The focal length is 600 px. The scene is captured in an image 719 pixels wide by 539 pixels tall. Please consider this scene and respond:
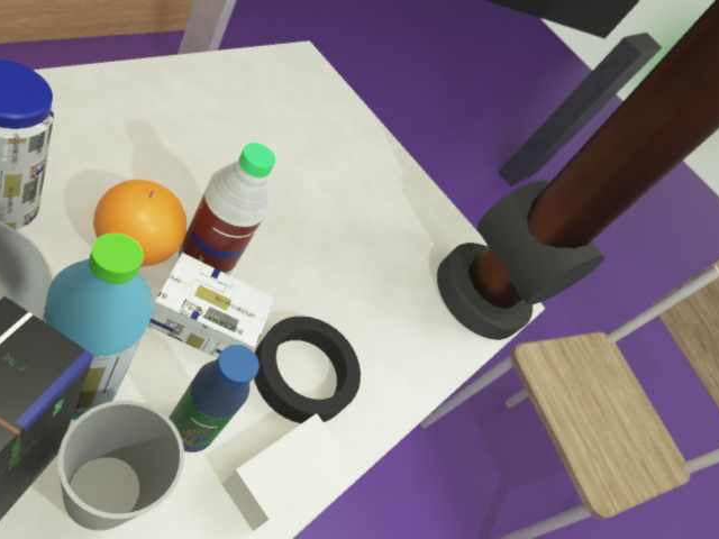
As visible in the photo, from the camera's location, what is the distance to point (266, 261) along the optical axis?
2.208 feet

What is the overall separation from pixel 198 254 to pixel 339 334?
0.165 metres

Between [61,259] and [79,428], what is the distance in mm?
204

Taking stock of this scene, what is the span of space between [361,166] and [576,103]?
202.1cm

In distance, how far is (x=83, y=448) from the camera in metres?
0.443

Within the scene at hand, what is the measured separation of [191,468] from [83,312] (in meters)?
0.188

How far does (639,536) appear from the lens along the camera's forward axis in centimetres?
199.8

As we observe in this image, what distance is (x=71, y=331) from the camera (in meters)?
0.388

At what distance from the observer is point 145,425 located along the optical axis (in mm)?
447

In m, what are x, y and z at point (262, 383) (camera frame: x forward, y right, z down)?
(0.568, -0.091, 0.107)

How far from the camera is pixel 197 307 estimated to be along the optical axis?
0.545 metres

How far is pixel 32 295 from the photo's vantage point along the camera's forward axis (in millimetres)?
502

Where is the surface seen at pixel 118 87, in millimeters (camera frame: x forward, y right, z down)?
(717, -287, -217)

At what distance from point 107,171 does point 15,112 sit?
19.3 centimetres

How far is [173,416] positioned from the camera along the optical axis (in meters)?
0.498

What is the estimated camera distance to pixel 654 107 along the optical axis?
0.529 meters

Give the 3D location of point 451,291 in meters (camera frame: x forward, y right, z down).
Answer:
(0.757, 0.115, 0.027)

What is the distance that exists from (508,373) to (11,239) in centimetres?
187.0
